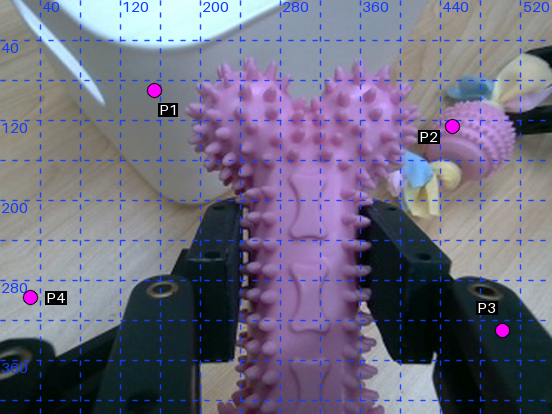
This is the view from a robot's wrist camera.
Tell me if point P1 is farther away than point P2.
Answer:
Nope.
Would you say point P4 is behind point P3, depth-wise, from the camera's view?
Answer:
Yep.
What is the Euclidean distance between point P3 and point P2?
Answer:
Close to 0.233 meters.
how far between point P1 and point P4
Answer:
~0.163 meters
